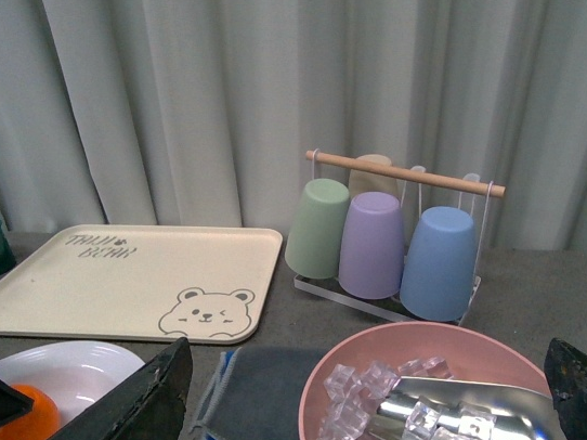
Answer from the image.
how far do my fingers have to go to hit the metal scoop at <526, 417>, each way
I need it in centimeters.

13.7 centimetres to the right, 18.6 centimetres down, 13.1 centimetres forward

